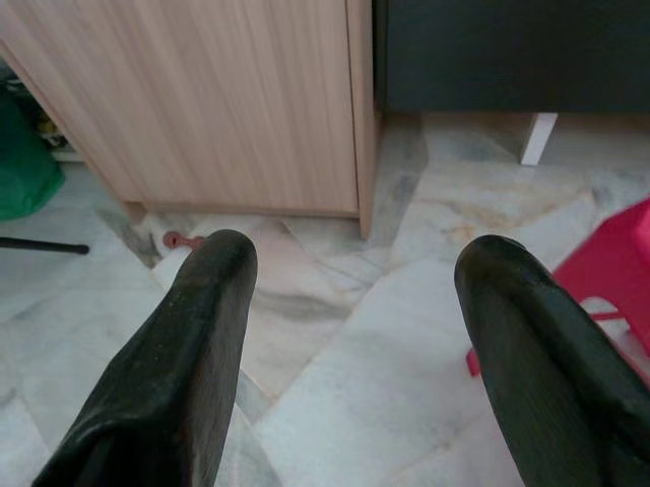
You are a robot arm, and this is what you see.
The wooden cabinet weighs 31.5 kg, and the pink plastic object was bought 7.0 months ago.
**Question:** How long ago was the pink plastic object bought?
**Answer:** The pink plastic object was bought 7.0 months ago.

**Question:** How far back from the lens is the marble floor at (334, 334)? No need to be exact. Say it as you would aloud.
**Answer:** Seventy-seven centimetres.

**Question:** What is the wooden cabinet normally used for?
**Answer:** It is normally used for storing things.

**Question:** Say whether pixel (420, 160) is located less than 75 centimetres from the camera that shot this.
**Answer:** No.

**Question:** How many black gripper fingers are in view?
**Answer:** Two gripper fingers.

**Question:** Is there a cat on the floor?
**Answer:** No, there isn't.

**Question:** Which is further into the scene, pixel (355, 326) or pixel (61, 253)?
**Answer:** Pixel (61, 253).

